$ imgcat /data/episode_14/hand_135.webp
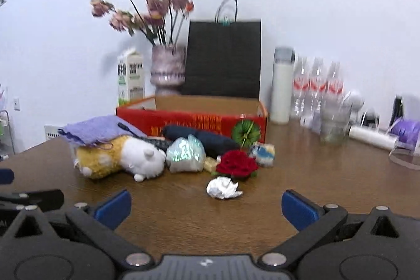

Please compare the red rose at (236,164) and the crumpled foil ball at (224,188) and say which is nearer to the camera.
The crumpled foil ball.

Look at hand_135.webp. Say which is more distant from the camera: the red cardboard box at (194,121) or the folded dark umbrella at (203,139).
The red cardboard box.

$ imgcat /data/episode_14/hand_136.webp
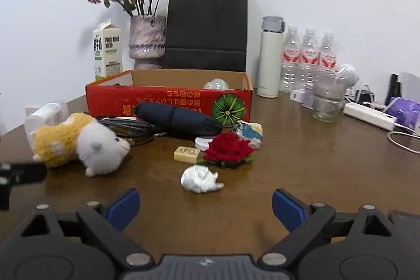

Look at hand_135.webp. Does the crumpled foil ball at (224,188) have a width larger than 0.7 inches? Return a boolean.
True

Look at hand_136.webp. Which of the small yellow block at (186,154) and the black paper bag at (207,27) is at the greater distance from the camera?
The black paper bag.

